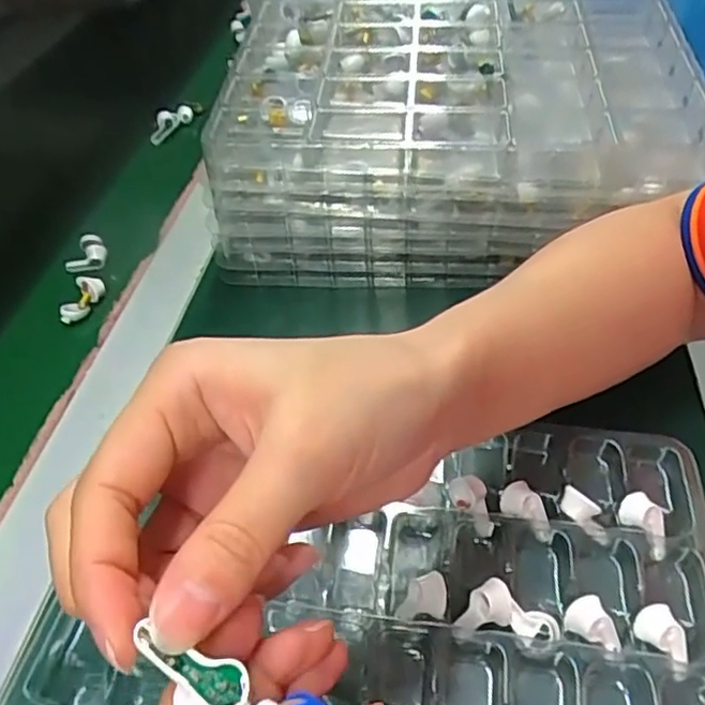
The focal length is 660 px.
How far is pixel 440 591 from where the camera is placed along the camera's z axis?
25.7cm

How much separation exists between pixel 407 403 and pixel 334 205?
0.240 metres

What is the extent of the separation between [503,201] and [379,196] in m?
0.073

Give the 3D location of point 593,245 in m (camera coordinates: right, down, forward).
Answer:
(0.109, -0.048, 0.298)

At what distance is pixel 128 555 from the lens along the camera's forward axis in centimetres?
15.5

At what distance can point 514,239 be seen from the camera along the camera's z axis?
0.397m

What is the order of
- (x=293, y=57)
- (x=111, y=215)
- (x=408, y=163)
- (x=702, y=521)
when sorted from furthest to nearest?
1. (x=111, y=215)
2. (x=293, y=57)
3. (x=408, y=163)
4. (x=702, y=521)

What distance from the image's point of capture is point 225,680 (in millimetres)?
147

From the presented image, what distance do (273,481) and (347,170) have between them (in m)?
0.265

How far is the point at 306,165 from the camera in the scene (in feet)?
1.249

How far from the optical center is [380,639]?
9.50 inches

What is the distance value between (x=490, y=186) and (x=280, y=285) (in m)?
0.149

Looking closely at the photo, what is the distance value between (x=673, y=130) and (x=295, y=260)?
0.243 m

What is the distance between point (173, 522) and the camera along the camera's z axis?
0.626 ft

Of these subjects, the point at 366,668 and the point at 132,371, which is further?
the point at 132,371

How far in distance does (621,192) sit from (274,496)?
1.012ft

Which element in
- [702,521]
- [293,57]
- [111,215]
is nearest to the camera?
[702,521]

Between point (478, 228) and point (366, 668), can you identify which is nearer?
point (366, 668)

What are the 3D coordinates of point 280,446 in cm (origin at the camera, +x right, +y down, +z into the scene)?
(-1.8, 2.3, 16.0)

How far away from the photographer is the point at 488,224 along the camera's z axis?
392mm

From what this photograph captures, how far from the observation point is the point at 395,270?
421 mm

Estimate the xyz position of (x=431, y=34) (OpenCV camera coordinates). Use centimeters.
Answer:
(5.6, -22.8, 47.2)

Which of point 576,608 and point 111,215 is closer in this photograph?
point 576,608
